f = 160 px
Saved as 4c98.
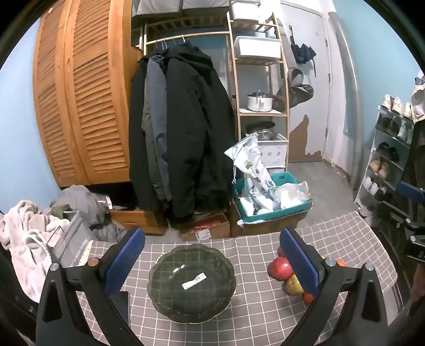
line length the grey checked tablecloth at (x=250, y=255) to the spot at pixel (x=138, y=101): 71.2 cm.
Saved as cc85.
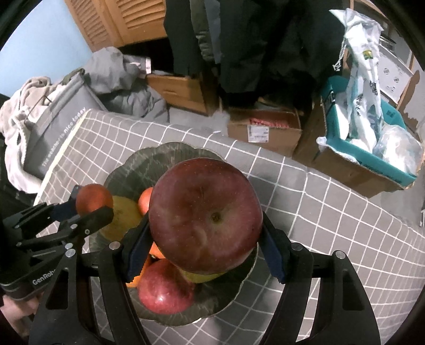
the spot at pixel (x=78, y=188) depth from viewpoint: 28.4 cm.
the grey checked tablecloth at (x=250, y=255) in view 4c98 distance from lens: 45.4 cm.
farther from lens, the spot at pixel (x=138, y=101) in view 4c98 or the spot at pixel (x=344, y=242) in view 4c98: The spot at pixel (x=138, y=101) in view 4c98.
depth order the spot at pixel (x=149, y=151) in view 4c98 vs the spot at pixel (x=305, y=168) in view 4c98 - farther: The spot at pixel (x=305, y=168) in view 4c98.
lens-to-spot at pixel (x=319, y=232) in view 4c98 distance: 47.6 cm.
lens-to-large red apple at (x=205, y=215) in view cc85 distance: 7.8 cm.
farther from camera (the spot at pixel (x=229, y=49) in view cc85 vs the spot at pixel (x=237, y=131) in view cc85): The spot at pixel (x=237, y=131) in view cc85.
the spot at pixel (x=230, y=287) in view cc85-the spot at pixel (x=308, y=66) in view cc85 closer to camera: The spot at pixel (x=230, y=287) in view cc85.
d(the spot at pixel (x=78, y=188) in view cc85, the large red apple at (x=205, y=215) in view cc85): 35.3 cm.
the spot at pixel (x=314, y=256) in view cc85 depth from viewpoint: 6.2 cm.
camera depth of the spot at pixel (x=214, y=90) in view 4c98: 78.5 cm.
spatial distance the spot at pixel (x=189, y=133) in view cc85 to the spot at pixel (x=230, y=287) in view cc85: 23.1 cm.
